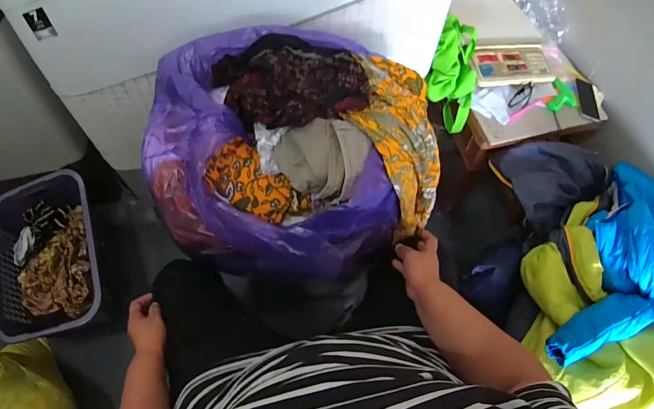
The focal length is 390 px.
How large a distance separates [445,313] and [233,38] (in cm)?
56.3

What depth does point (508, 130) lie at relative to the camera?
94.8cm

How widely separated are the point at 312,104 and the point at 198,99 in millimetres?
178

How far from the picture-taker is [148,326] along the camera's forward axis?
0.548 m

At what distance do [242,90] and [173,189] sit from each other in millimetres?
208

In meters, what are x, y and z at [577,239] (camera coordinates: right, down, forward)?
(0.567, 0.097, 0.739)

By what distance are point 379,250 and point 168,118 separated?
47.7cm

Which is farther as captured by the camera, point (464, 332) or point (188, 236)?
point (188, 236)

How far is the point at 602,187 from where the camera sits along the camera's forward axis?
92.9 cm

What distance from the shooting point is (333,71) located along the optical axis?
582mm

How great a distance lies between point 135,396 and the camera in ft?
1.450

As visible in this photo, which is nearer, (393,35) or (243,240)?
(243,240)

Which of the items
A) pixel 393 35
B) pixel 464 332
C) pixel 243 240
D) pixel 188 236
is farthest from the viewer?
pixel 393 35

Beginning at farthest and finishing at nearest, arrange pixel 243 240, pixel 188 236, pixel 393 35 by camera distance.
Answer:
pixel 393 35 > pixel 188 236 > pixel 243 240

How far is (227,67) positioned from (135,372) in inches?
20.92

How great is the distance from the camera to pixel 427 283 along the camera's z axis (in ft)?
1.865

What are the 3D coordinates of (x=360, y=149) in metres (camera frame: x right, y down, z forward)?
(0.049, -0.080, 0.562)

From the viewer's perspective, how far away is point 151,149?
0.640m

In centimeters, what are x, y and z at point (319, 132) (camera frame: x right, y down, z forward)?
(-1.1, -11.0, 58.6)

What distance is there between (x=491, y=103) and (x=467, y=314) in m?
0.685

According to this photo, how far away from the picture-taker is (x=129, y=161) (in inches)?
39.30

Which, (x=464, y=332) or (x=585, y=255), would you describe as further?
(x=585, y=255)

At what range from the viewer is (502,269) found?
925 mm
